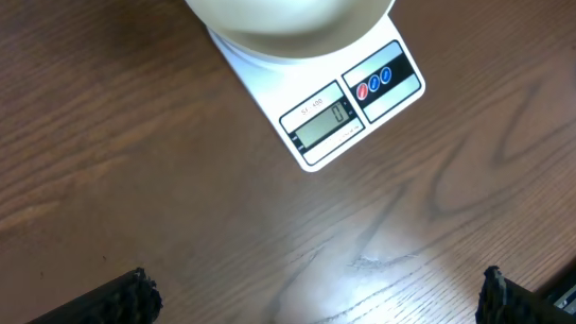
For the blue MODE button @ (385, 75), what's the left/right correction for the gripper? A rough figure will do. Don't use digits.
six centimetres right
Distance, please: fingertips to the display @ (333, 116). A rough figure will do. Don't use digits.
twenty-five centimetres
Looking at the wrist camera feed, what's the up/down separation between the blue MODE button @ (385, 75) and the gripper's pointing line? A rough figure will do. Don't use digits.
one centimetre up
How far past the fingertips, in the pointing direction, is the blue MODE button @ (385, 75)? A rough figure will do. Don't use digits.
twenty-seven centimetres
